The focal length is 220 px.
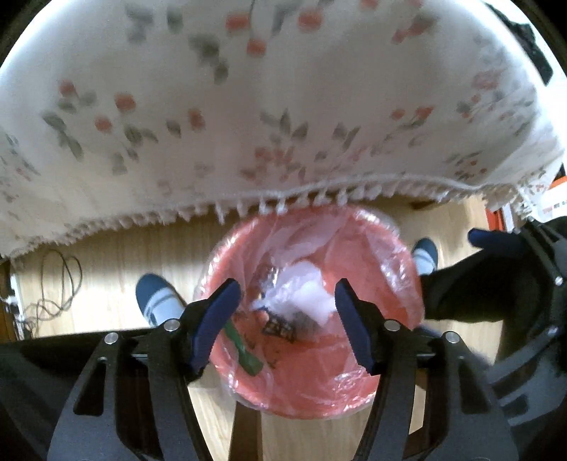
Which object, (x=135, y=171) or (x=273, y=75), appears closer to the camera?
(x=273, y=75)

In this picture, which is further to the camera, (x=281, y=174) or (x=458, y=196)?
(x=458, y=196)

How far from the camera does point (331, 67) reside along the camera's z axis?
0.079m

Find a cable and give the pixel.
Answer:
(53, 284)

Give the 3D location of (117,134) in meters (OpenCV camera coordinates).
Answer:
(-0.094, -0.056, 0.090)

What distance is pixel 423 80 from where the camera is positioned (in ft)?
0.262

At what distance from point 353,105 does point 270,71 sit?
0.173ft

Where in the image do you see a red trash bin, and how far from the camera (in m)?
[319,375], 0.304 m

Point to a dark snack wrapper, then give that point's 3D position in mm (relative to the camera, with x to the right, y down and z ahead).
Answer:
[280, 328], at (-2, 213, 446)

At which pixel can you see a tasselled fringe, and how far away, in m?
(264, 204), 0.221 m

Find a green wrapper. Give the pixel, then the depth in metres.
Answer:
[245,351], 0.281 metres

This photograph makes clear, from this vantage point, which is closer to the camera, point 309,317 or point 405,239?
point 309,317

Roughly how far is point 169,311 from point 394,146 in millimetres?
510

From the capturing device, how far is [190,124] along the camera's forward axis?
0.102m

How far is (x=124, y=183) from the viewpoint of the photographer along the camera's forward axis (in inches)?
5.56

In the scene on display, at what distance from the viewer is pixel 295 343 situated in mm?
441

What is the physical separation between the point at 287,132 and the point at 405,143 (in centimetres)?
9.9

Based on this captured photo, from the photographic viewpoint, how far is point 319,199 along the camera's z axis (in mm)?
230

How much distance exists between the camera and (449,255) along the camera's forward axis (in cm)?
59.2

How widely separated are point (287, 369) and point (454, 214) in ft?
2.502

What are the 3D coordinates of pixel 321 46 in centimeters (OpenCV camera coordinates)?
(1.7, -7.8, 6.7)

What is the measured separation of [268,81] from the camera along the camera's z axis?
0.084 metres
